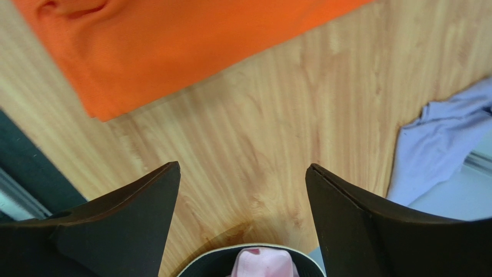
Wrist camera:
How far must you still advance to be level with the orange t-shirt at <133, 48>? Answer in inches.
Something like 3.4 in.
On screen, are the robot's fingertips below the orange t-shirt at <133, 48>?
Yes.
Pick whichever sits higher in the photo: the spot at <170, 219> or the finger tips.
In the photo, the finger tips appear higher than the spot at <170, 219>.
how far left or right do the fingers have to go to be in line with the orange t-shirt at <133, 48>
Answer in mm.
It comes to 81 mm left.
